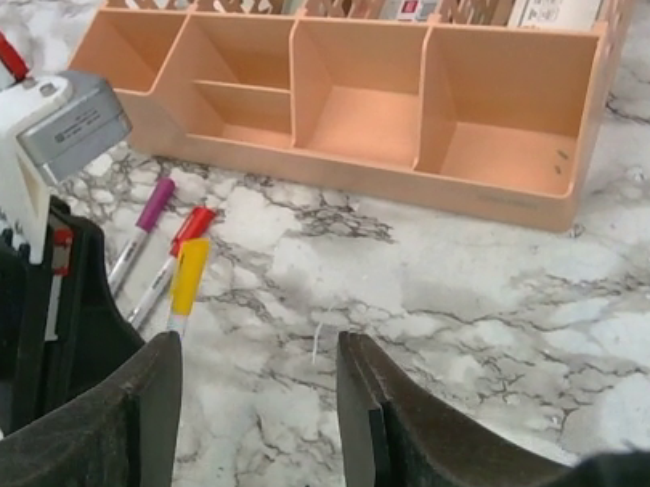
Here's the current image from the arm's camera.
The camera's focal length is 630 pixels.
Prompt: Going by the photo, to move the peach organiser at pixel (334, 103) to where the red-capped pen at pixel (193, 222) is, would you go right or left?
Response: left

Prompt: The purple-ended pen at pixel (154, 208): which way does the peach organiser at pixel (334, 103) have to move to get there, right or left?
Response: left

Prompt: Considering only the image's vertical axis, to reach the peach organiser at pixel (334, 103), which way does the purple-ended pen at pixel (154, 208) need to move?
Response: up

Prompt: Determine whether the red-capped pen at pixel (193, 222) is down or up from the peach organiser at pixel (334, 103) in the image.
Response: down

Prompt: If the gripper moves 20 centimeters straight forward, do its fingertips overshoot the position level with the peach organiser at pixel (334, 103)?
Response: no

